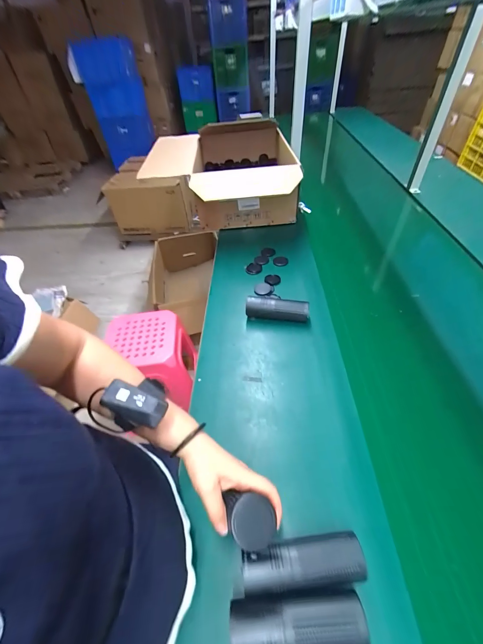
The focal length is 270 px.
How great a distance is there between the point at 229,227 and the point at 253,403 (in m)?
0.787

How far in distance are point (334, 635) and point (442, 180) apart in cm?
170.2

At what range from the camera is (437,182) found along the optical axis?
132.6cm

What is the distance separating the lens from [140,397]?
0.302 m

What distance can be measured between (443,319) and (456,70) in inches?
38.21

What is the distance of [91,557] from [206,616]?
0.304 metres

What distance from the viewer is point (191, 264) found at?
1956 millimetres

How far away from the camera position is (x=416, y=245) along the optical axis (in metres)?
1.350

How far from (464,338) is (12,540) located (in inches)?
41.46

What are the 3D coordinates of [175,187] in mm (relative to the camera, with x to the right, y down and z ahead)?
(-513, -1035, 2060)

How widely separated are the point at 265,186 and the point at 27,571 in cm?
106.5

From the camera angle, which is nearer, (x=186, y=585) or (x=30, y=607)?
(x=30, y=607)

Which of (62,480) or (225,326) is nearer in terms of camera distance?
(62,480)

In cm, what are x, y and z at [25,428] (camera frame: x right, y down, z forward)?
(-13.0, 6.4, 16.1)

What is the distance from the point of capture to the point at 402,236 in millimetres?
1416

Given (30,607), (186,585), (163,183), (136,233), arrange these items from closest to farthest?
(30,607) < (186,585) < (163,183) < (136,233)

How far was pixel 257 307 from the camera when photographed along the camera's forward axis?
711mm

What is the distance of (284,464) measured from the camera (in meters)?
0.511

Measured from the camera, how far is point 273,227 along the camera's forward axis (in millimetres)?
1090

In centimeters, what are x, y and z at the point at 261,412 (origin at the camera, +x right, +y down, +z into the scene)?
(4.3, 18.8, 55.7)

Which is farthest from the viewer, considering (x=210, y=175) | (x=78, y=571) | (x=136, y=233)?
(x=136, y=233)

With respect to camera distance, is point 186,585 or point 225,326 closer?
point 186,585

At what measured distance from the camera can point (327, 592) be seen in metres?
0.343
